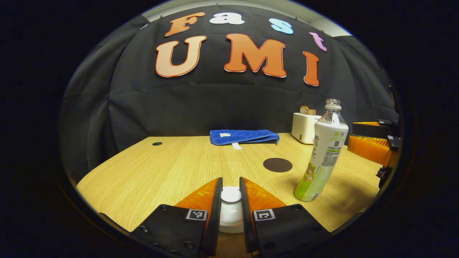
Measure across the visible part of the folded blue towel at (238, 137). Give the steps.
Physical size ≈ 32.8 cm
Edge pixels: (209, 137), (279, 137)
Size in the image = 279 − 209 = 70 px
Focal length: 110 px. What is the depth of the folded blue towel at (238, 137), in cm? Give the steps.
Depth = focal length × physical size / size in the image = 110 × 32.8 / 70 = 51.5 cm
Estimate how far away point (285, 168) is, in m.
0.28
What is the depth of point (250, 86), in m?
0.52
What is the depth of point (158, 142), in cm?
49.6
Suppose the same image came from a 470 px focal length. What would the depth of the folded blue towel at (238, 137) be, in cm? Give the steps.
Depth = focal length × physical size / size in the image = 470 × 32.8 / 70 = 220.2 cm
